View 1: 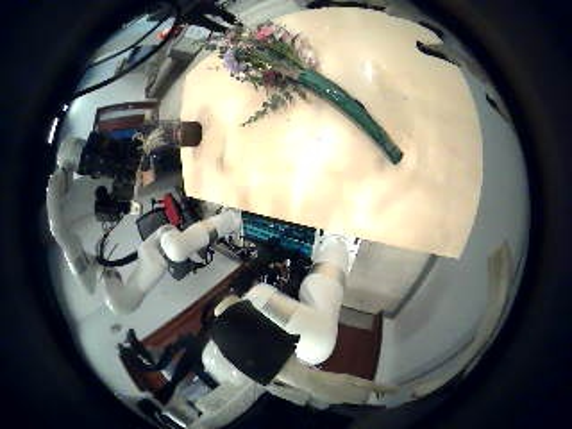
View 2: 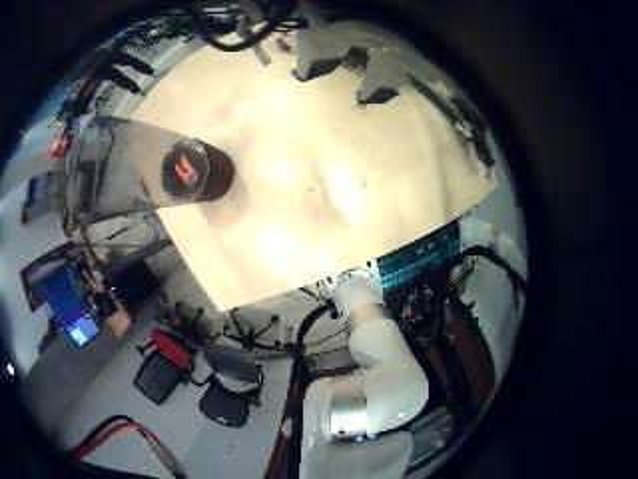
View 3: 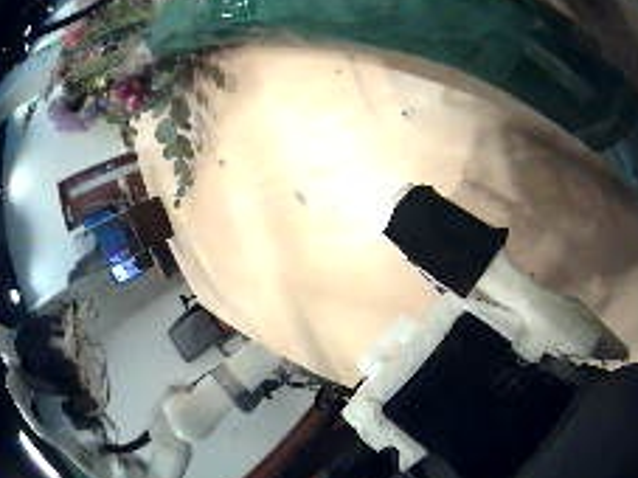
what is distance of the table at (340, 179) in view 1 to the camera Its depth is about 0.298 metres.
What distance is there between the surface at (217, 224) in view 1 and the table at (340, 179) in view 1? It comes to 0.458 metres.
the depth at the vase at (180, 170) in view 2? The depth is 0.153 metres.
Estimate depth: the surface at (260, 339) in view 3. About 0.367 metres from the camera.
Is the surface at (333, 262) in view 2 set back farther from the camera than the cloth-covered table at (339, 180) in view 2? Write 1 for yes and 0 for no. 1
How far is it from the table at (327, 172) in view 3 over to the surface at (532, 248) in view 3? Best guess: 0.103 metres.
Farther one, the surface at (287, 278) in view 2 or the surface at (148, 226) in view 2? The surface at (148, 226) in view 2 is more distant.
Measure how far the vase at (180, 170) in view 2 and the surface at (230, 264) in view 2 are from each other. Roughly 0.246 metres.
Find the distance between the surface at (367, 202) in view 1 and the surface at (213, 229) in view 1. Approximately 0.507 metres.
